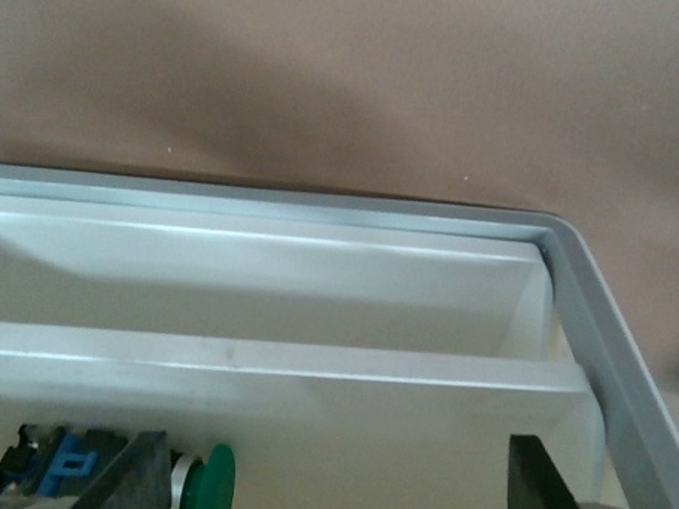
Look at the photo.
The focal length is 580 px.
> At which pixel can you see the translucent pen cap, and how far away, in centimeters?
Not in frame
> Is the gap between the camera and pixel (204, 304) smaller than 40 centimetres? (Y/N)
Y
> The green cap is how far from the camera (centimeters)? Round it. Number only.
21
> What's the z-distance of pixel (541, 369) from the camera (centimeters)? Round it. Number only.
19
